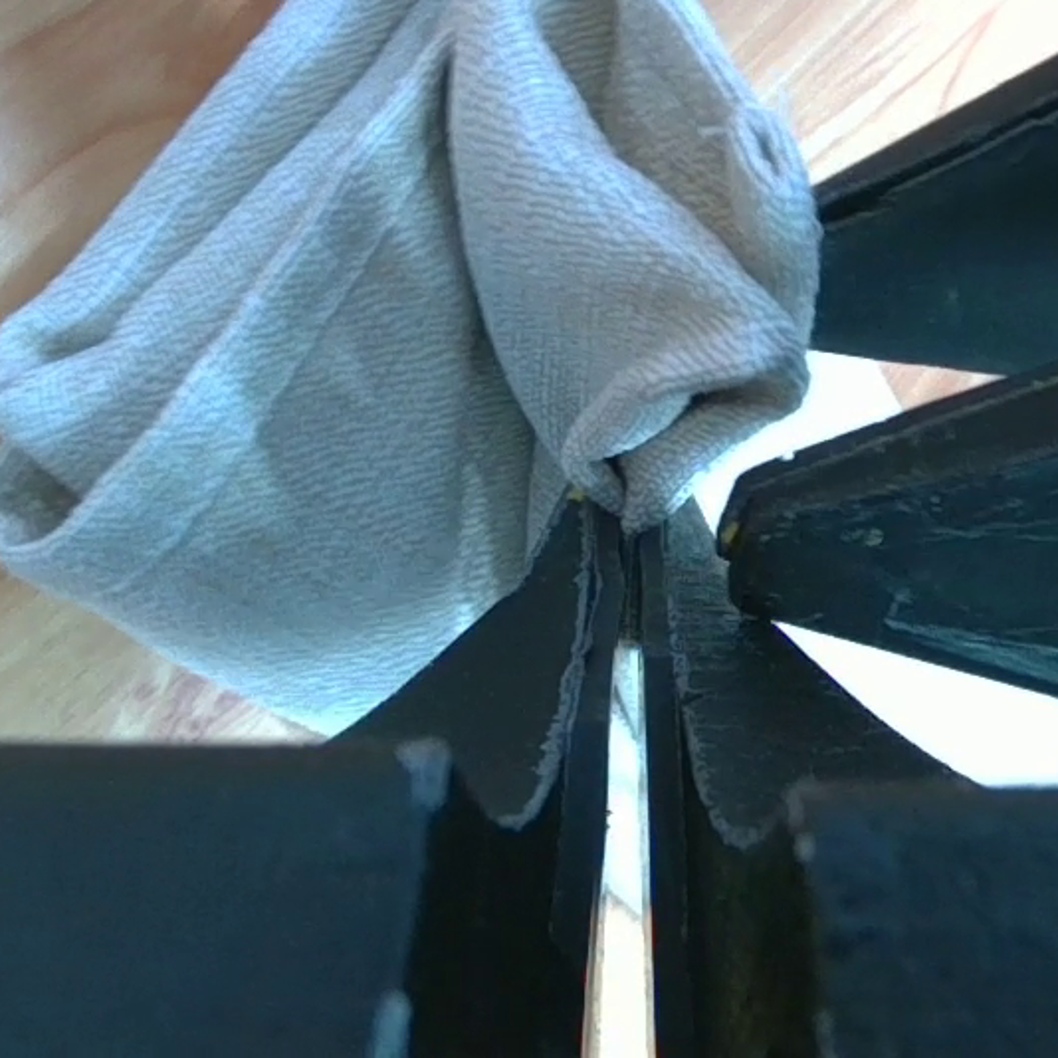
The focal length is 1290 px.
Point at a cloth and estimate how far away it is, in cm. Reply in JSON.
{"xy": [430, 308], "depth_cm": 12.9}
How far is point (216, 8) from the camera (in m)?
0.132
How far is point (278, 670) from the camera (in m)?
0.131
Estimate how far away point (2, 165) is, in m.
0.119
